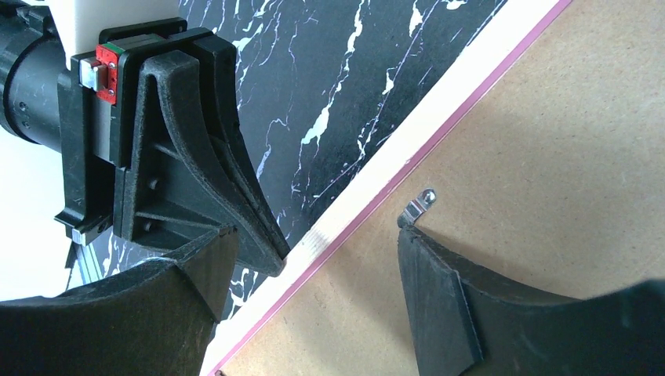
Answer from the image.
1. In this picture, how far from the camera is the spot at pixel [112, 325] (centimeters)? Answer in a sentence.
The camera sees the spot at pixel [112, 325] at a depth of 6.4 cm.
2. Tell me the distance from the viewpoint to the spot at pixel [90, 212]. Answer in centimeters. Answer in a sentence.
The spot at pixel [90, 212] has a depth from the camera of 15.2 cm.
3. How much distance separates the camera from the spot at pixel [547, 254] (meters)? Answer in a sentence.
The distance between the lens and the spot at pixel [547, 254] is 0.117 m.
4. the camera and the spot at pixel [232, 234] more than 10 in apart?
No.
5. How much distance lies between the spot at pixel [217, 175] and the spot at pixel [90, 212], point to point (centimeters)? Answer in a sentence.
Going straight from the spot at pixel [217, 175] to the spot at pixel [90, 212] covers 5.9 cm.
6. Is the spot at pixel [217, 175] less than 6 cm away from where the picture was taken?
No.
